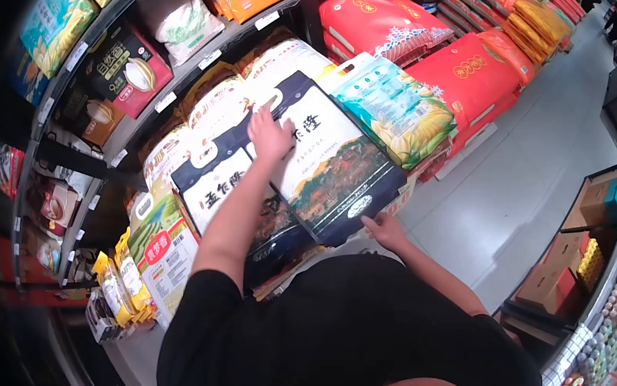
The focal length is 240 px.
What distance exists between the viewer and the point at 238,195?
1.447ft

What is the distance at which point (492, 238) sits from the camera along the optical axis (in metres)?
1.329

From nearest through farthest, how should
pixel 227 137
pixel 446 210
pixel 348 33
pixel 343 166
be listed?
pixel 343 166 < pixel 227 137 < pixel 348 33 < pixel 446 210

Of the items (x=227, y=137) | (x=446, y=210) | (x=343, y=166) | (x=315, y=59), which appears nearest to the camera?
(x=343, y=166)

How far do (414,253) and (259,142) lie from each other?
0.436 m

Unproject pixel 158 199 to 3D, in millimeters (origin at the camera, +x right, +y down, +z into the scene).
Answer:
(-495, 18, 666)

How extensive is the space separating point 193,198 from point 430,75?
3.271ft

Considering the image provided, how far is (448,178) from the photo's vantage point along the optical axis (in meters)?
1.470

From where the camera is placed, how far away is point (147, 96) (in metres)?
0.739

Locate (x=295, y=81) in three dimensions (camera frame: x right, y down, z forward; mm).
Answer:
(-48, -334, 662)

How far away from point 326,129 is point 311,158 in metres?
0.088

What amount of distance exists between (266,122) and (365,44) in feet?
2.052

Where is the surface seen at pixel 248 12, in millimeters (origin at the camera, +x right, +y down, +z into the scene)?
(-272, -711, 732)

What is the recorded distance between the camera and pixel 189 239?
1.957ft

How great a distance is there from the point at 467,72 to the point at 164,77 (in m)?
1.238

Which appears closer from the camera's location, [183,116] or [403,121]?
[403,121]

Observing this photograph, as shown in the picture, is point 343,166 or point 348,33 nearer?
point 343,166

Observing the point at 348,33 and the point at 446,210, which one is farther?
the point at 446,210

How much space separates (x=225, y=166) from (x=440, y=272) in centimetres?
65.3

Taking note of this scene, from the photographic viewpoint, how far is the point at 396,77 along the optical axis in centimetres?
67.2

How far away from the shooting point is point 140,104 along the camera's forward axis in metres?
0.743

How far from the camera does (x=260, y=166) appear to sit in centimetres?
50.1

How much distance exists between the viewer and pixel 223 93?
1.030 m
